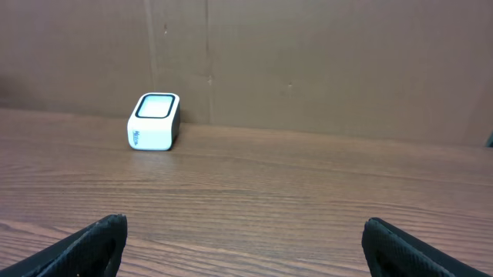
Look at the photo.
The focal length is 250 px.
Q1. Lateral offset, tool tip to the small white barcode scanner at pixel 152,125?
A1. Left 18.3 cm.

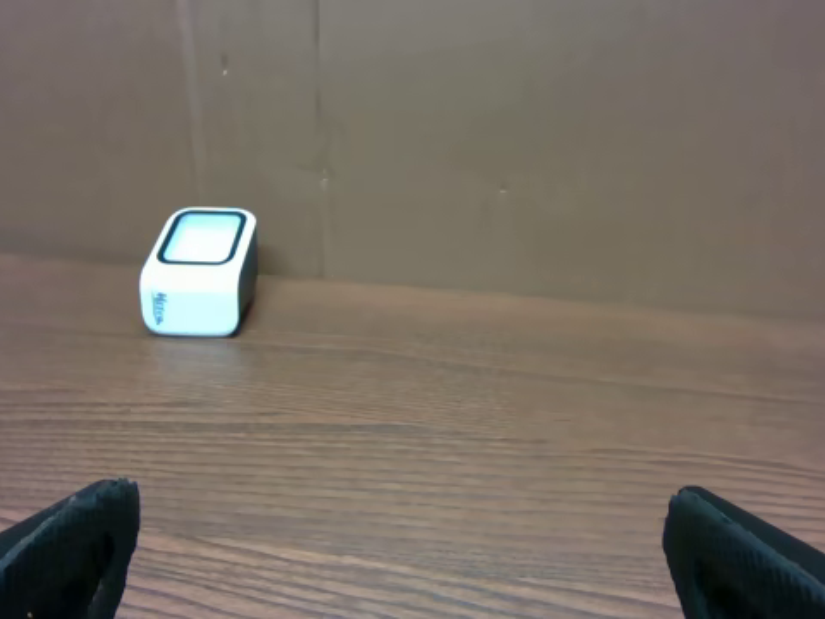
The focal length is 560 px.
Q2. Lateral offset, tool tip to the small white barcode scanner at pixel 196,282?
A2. Left 18.3 cm.

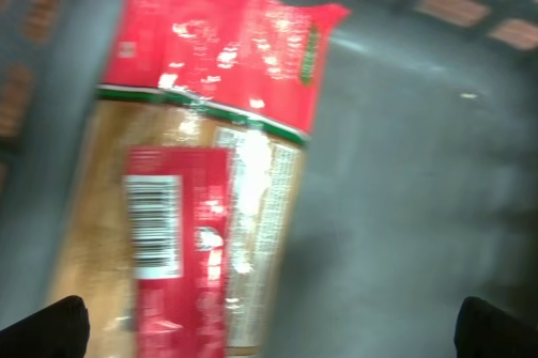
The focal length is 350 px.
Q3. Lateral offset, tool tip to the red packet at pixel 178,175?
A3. Left 2.8 cm.

